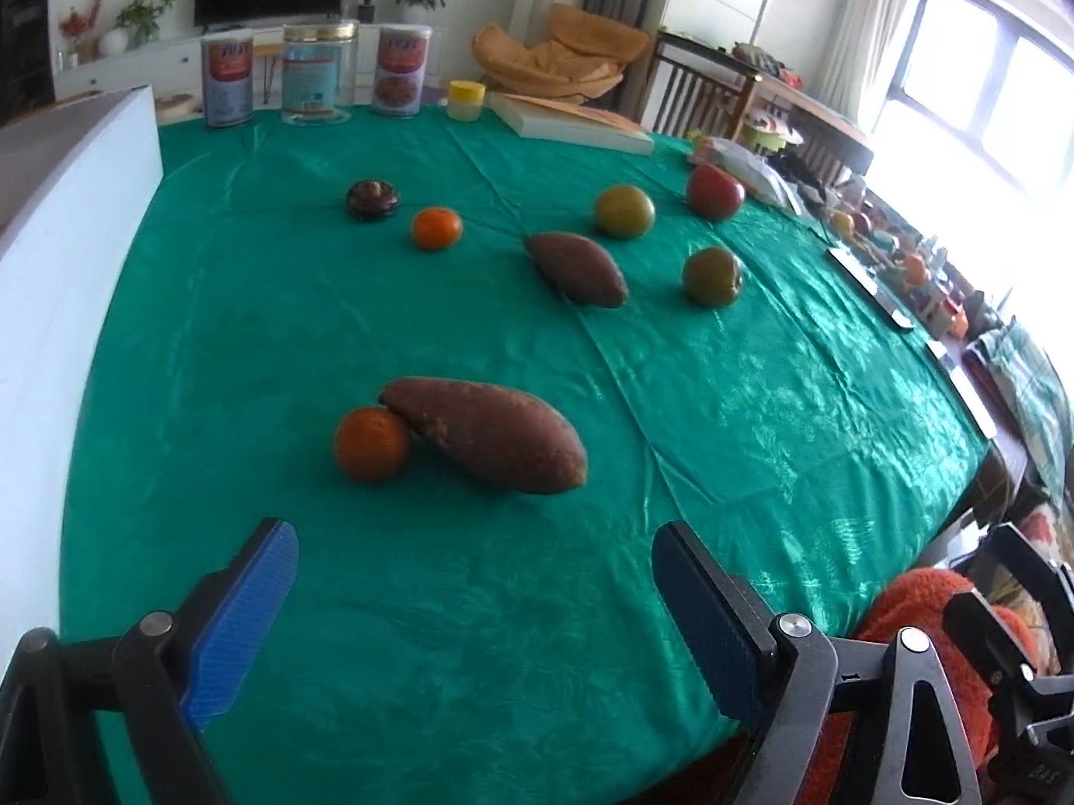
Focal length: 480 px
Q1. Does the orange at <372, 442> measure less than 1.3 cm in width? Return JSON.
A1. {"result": false}

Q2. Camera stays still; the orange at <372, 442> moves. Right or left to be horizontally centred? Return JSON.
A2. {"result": "right"}

